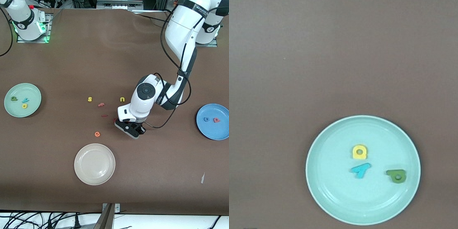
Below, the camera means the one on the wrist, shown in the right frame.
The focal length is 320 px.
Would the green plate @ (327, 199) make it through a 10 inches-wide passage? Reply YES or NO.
YES
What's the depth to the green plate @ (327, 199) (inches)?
22.7
